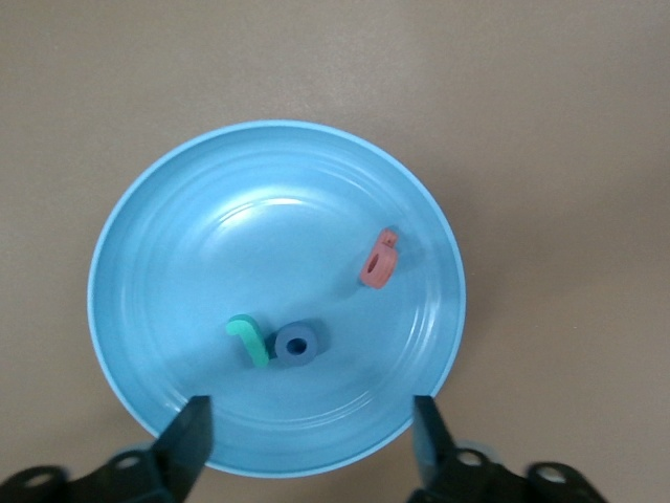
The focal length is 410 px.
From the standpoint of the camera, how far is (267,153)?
0.212m

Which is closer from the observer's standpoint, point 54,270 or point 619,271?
point 54,270

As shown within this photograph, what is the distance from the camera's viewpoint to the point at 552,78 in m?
0.229

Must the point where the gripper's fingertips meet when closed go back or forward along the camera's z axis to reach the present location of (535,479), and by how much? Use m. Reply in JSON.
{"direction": "back", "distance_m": 0.066}

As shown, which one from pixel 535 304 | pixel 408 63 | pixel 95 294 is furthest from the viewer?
pixel 535 304

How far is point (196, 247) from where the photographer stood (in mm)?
222

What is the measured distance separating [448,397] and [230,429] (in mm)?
136

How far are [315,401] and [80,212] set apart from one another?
6.68 inches

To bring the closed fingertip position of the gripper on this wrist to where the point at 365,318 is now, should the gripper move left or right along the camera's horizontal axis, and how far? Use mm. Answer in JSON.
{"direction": "right", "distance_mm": 26}

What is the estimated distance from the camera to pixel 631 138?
0.240 m

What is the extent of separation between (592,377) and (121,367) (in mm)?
288

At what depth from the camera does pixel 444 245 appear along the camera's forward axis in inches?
8.72

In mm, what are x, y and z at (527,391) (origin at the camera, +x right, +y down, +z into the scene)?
(124, 89, 264)

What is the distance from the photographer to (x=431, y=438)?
121 millimetres

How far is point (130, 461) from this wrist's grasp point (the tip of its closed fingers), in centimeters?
7.3

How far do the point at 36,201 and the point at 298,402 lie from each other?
18.2 centimetres

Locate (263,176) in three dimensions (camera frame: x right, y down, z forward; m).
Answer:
(-0.040, -0.043, 0.217)

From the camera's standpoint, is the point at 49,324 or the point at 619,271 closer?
the point at 49,324

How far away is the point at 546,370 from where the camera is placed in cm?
26.3

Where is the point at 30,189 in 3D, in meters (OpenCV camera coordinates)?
(-0.163, -0.035, 0.213)

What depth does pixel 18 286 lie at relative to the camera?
0.726ft

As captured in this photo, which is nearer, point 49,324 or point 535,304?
point 49,324

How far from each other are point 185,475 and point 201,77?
0.185 m

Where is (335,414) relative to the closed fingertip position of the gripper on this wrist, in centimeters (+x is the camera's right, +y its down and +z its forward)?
(0.9, 3.3, 7.8)

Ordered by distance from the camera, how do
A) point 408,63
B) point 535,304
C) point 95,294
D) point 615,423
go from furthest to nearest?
point 615,423 → point 535,304 → point 408,63 → point 95,294

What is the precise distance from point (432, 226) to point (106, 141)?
18.0cm

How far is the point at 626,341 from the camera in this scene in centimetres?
26.5
